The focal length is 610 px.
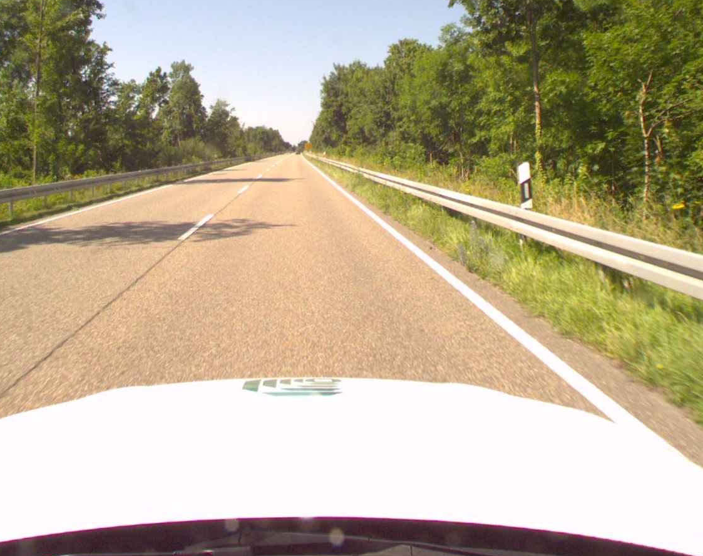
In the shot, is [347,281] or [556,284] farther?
[347,281]

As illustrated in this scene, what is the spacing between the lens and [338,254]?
8.87 metres

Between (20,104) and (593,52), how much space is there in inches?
1190

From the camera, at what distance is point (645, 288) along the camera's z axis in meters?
5.67

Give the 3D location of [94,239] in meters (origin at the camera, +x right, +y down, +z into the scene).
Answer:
(-4.61, -0.64, 10.53)

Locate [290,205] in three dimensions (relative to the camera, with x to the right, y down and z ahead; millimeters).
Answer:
(-1737, -1962, 16683)

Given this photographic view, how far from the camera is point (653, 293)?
5.36 metres

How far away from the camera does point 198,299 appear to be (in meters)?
6.31

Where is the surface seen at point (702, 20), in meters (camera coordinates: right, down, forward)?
(6.82, -4.97, 11.94)

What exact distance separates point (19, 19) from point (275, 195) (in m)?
28.8

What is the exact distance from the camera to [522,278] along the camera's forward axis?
651 centimetres

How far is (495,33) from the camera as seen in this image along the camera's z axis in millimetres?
17118

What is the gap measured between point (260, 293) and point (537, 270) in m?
2.87

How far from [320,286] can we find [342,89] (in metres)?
68.5

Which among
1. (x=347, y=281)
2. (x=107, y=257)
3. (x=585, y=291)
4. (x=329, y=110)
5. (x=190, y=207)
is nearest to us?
(x=585, y=291)

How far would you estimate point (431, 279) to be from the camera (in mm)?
7226

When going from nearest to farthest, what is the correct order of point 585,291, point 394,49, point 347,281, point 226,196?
point 585,291 < point 347,281 < point 226,196 < point 394,49

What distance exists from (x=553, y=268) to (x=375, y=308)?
191 cm

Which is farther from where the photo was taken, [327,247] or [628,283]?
[327,247]

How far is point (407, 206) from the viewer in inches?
509

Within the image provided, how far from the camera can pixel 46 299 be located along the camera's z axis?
6.19 metres

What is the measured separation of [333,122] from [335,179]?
4562 cm

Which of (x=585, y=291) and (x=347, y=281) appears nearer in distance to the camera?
(x=585, y=291)
